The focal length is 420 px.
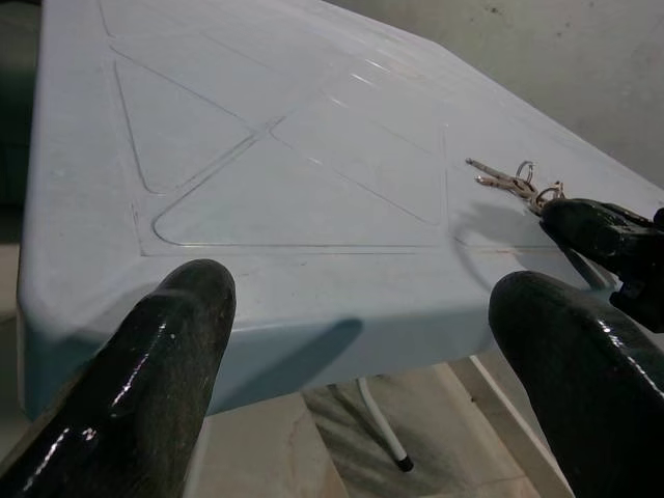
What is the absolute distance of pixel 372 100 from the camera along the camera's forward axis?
36.0cm

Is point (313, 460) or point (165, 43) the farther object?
point (313, 460)

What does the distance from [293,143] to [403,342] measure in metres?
0.12

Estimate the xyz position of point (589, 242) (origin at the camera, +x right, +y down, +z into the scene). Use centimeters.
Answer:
(14.0, -0.6, 23.1)

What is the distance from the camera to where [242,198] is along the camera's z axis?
16.9 cm

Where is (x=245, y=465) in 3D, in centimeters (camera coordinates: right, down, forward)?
(-17.3, 40.1, 78.5)

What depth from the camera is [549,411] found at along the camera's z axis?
0.261 feet

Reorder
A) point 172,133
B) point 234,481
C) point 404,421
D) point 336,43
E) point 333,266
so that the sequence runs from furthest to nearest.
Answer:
point 404,421
point 234,481
point 336,43
point 172,133
point 333,266

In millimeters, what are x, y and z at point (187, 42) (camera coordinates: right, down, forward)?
(-109, -153, 300)

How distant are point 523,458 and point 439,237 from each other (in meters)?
0.97

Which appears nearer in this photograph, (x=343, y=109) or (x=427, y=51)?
(x=343, y=109)

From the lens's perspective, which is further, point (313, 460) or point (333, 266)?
point (313, 460)

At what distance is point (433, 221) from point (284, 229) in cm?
9.1

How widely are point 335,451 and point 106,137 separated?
32.53 inches

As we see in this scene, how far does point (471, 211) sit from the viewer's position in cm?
25.0

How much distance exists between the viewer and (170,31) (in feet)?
1.00

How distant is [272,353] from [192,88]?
0.17m

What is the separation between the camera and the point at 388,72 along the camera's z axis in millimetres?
482

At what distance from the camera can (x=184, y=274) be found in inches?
3.49

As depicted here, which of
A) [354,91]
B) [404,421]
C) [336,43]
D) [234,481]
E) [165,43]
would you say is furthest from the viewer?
[404,421]

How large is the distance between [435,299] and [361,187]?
78mm

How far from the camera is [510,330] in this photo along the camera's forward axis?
3.71 inches

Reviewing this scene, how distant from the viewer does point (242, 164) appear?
190mm
